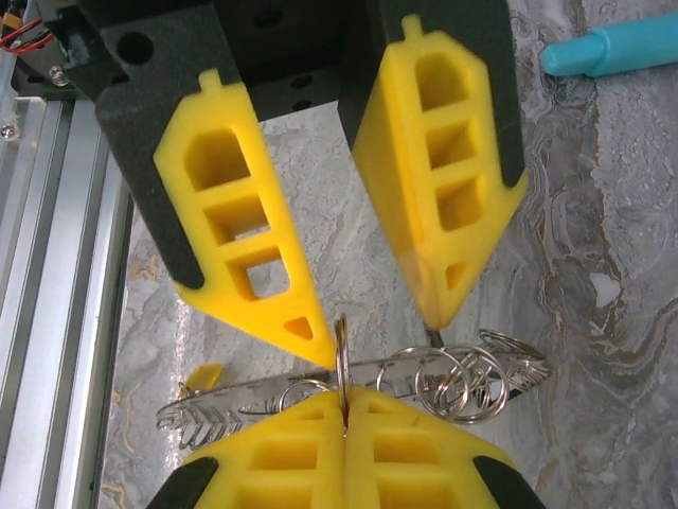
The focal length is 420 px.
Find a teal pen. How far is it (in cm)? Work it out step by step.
Pixel: (643, 42)
Opposite edges: (607, 27), (616, 73)
Size in the image = √((616 − 607)² + (73 − 27)²) = 47 px
Real size ≈ 3.1 cm
Distance from the camera = focal length × real size / size in the image = 420 × 3.1 / 47 = 27.7 cm
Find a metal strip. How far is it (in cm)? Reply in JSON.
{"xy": [38, 428], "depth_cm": 22.1}
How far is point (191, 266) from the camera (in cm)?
7.9
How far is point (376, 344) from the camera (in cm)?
23.8
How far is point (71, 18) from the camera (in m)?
0.083
